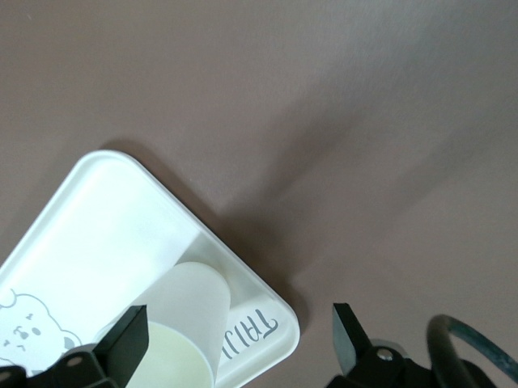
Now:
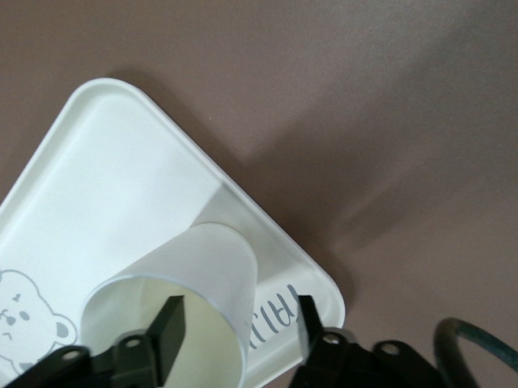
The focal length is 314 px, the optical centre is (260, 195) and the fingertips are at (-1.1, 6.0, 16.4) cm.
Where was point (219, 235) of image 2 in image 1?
[198, 271]
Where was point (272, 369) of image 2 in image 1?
[245, 375]
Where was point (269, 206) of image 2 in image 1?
[238, 247]
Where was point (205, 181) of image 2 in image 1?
[186, 229]
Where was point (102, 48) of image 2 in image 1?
[102, 123]
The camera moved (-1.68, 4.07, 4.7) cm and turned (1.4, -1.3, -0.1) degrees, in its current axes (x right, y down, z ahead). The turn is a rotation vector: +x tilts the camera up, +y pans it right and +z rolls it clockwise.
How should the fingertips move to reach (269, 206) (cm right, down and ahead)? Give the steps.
In image 1: (238, 247)
Lens distortion: small
Without the rotation = (238, 247) rotated by (-1.4, 1.3, 0.1) degrees = (245, 255)
Parallax in y = 255 − 206 = 49 px
Pixels from centre = 255 − 195 = 60 px
Depth = (focal length × move down − pixels from centre × move ahead) ÷ parallax = (314 × 4.07 − 60 × 4.7) ÷ 49 = (1277.98 − 282) ÷ 49 = 995.98 ÷ 49 = 20.3 cm
Right of the camera = (x − centre x) × depth ÷ focal length = (269 − 260) × 20.3 ÷ 314 = 0.6 cm
Down from the camera = (y − centre y) × depth ÷ focal length = (206 − 195) × 20.3 ÷ 314 = 0.7 cm
From the fingertips = (right, down, depth) − fingertips = (0.6, 0.7, 20.3) − (-1.1, 6.0, 16.4) = (1.7, -5.3, 3.9) cm
Would closing now pinch that exact spot? no
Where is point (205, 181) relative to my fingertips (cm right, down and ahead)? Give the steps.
In image 1: (186, 229)
Lens distortion: small
Without the rotation = (186, 229) rotated by (-1.4, 1.3, 0.1) degrees = (193, 236)
Parallax in y = 236 − 181 = 55 px
Pixels from centre = 236 − 195 = 41 px
Depth = (focal length × move down − pixels from centre × move ahead) ÷ parallax = (314 × 4.07 − 41 × 4.7) ÷ 55 = (1277.98 − 192.7) ÷ 55 = 1085.28 ÷ 55 = 19.7 cm
Right of the camera = (x − centre x) × depth ÷ focal length = (205 − 260) × 19.7 ÷ 314 = -3.5 cm
Down from the camera = (y − centre y) × depth ÷ focal length = (181 − 195) × 19.7 ÷ 314 = -0.9 cm
From the fingertips = (right, down, depth) − fingertips = (-3.5, -0.9, 19.7) − (-1.1, 6.0, 16.4) = (-2.4, -6.9, 3.3) cm
Would closing now pinch that exact spot? no
